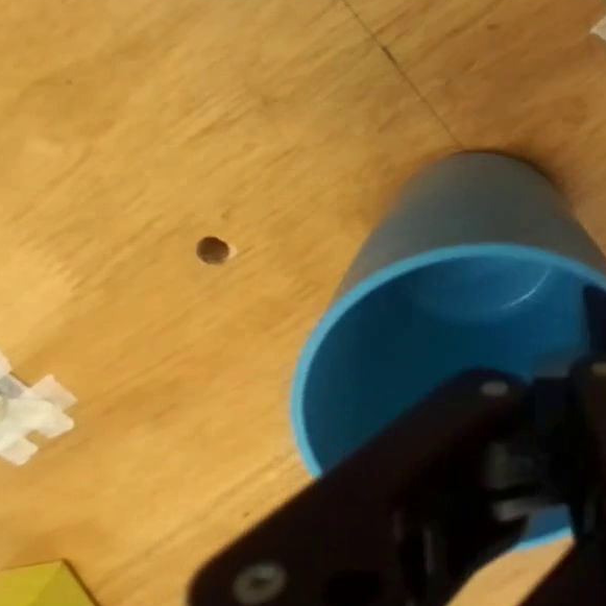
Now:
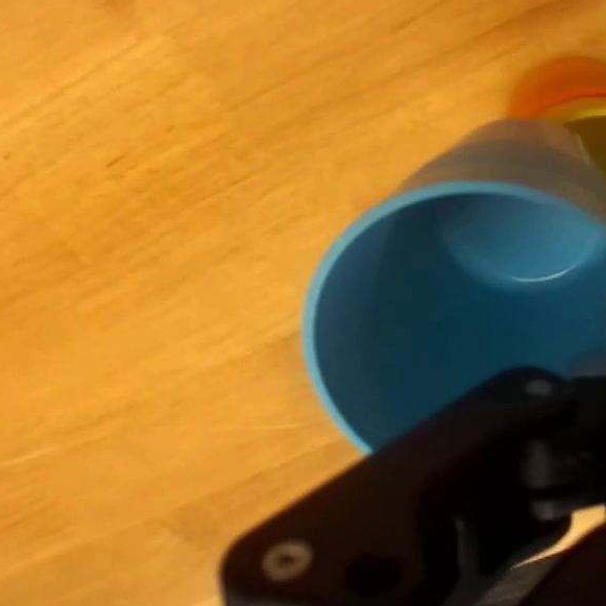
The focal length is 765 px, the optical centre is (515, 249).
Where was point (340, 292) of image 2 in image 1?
moved
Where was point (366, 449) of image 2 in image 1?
moved
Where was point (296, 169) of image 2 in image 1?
hidden
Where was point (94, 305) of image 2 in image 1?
out of view
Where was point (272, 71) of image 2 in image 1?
hidden
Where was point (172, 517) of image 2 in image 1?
out of view
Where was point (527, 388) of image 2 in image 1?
on the gripper
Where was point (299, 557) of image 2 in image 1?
on the gripper
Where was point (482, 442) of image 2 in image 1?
on the gripper
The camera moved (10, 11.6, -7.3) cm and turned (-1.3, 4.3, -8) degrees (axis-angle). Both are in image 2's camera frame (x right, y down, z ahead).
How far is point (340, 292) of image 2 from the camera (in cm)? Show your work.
Match in image 1: it moved, so can't triangulate
Estimated depth ~ 16.5 cm
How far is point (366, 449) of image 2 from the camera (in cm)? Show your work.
Match in image 1: it moved, so can't triangulate
Estimated depth ~ 16.5 cm
